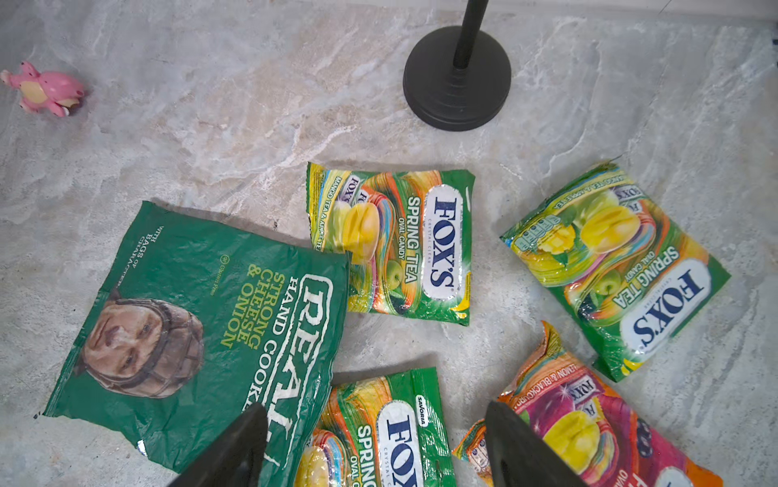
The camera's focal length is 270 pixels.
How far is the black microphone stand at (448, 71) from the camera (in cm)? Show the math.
Real size ≈ 11.8 cm
Edge pixels: (402, 88), (505, 52)
Size in pixels = √((505 − 402)² + (88 − 52)²) = 109 px
Depth = focal length × real size / size in pixels = 270 × 11.8 / 109 = 29.2 cm
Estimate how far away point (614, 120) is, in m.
0.29
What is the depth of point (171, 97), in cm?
31.8
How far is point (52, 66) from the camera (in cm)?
33.5
